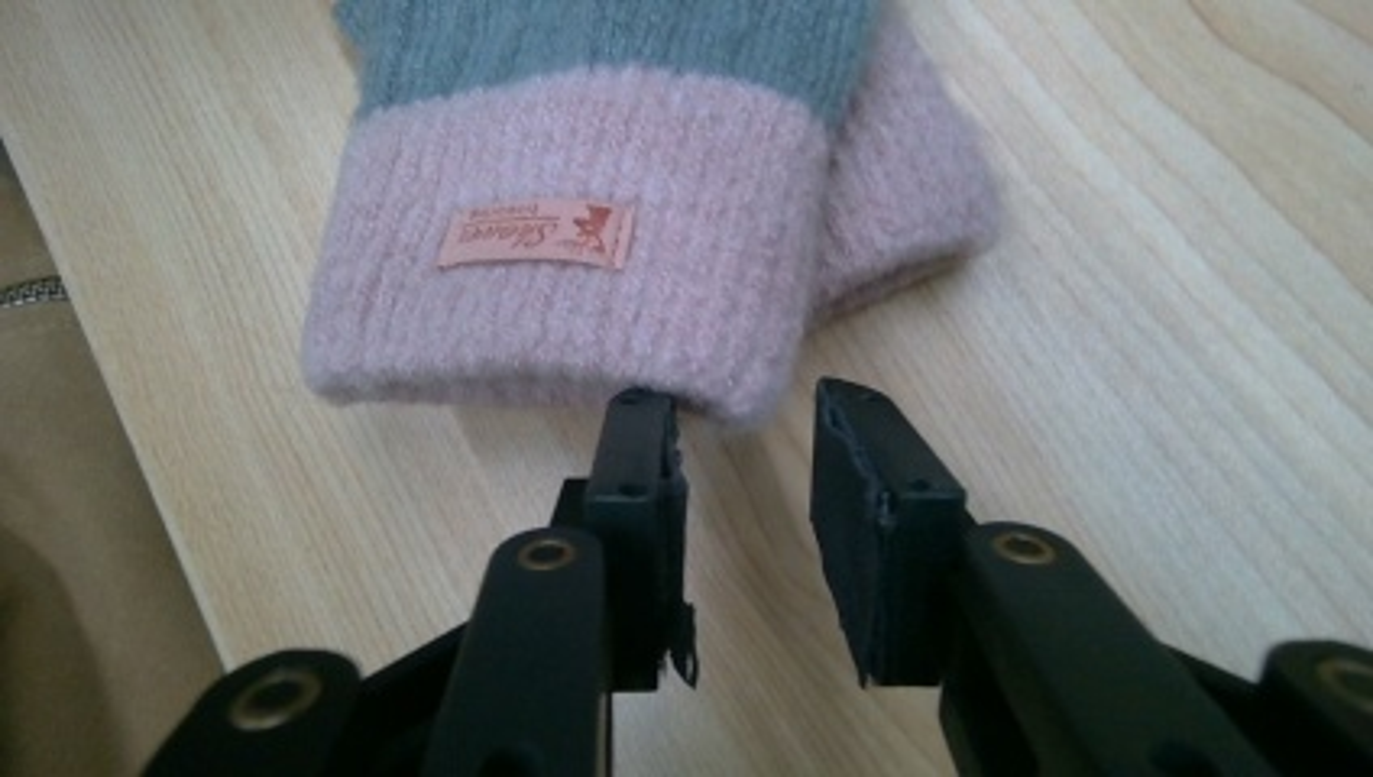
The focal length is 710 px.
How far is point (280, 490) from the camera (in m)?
0.144
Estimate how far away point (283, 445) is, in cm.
14.5
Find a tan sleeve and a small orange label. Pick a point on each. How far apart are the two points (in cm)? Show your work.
Tan sleeve: pixel (66, 535), depth ≈ 15.6 cm
Small orange label: pixel (532, 237), depth ≈ 10.9 cm
Difference in the image plane ≈ 12.7 cm
Depth difference = 15.6 - 10.9 = 4.7 cm
Distance = sqrt(difference in the image plane^2 + depth difference^2) = sqrt(12.7^2 + 4.7^2) = 13.5 cm
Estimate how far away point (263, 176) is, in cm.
15.5
